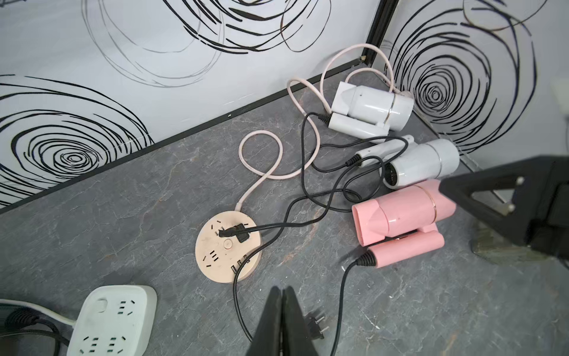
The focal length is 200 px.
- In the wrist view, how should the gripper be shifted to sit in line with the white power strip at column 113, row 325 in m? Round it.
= left by 0.24; down by 0.22
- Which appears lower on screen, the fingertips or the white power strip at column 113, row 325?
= the white power strip at column 113, row 325
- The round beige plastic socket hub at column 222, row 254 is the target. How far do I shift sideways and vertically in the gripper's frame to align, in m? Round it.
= left by 0.10; down by 0.16
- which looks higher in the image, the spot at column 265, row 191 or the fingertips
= the spot at column 265, row 191
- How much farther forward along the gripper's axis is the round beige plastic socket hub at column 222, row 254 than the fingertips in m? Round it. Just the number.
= 0.18
